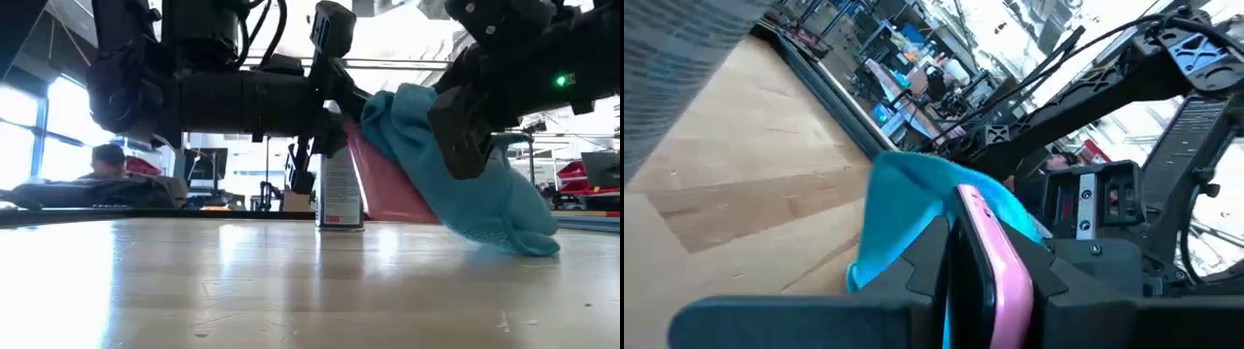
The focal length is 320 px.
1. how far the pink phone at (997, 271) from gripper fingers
1.8 inches
